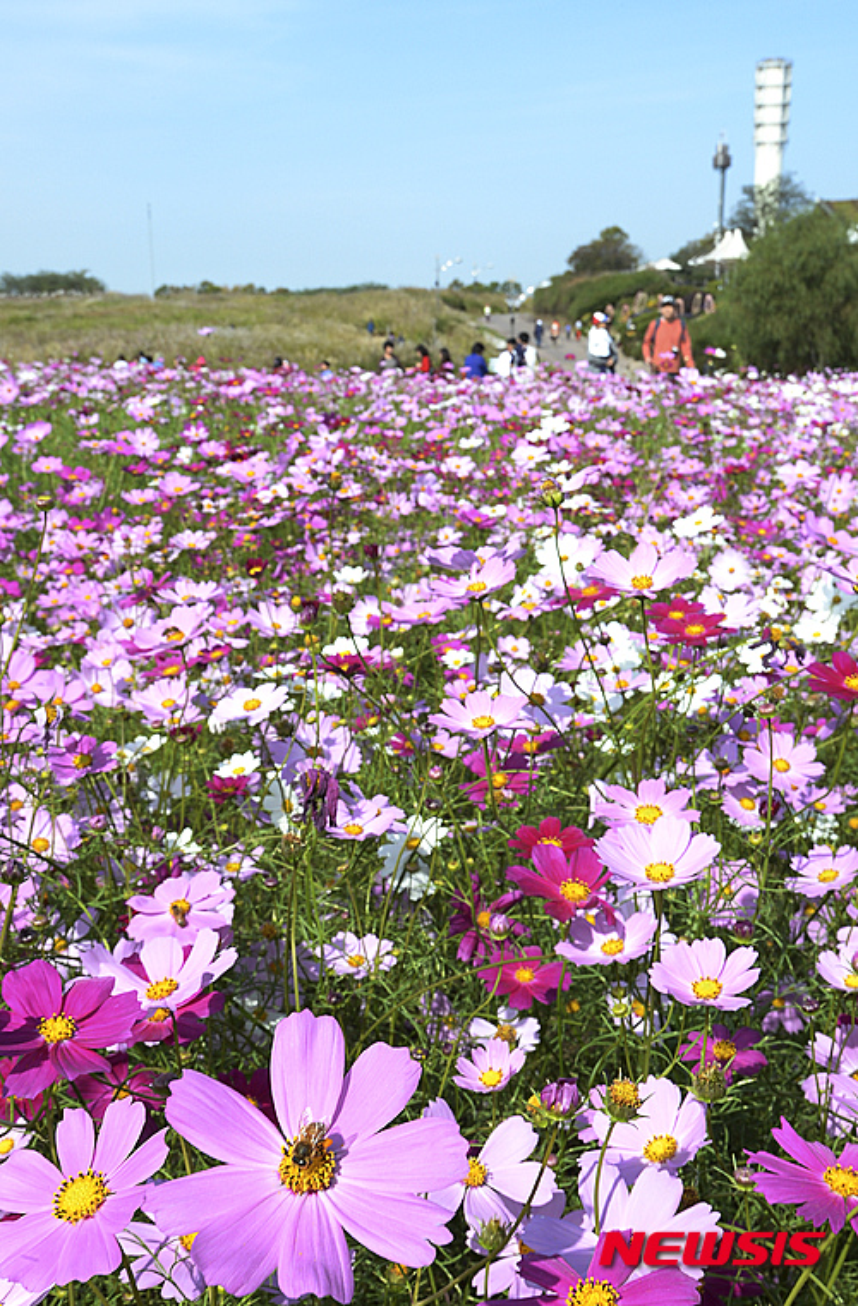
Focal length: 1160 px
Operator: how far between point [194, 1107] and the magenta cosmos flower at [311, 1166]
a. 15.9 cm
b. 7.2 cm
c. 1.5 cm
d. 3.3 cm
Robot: d
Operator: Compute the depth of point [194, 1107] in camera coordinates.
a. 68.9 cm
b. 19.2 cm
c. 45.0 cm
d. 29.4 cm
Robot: d
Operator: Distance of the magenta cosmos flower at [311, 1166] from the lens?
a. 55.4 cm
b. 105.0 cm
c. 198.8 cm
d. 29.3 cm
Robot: d
